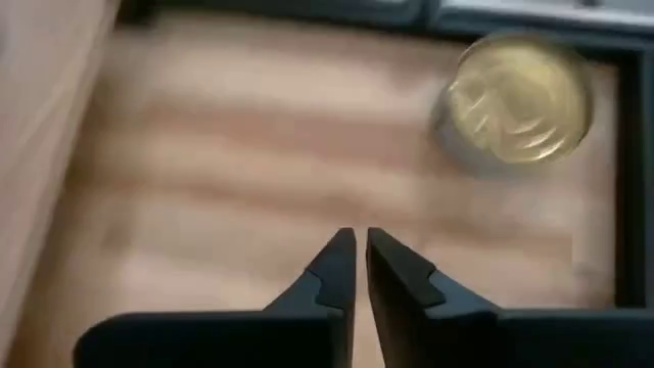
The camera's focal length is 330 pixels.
the gold-topped tin at 516,102 depth from viewpoint: 20.2 centimeters
the gold-topped tin at 516,102 grip opening: 8.8 centimeters
